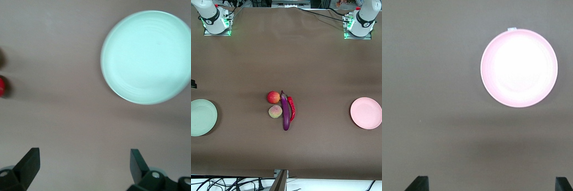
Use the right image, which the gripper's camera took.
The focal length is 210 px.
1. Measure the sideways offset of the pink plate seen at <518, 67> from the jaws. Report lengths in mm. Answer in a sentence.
The side-to-side move that centers the gripper on the pink plate seen at <518, 67> is 42 millimeters right.
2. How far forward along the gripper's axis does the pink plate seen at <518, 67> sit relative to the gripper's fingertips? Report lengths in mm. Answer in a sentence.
In the gripper's forward direction, the gap from the tips to the pink plate seen at <518, 67> measures 415 millimeters.
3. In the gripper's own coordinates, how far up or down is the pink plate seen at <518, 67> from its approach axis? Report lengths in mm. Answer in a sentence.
Aligning the fingers with the pink plate seen at <518, 67>, as seen in the wrist camera, takes a vertical move of 112 millimeters up.
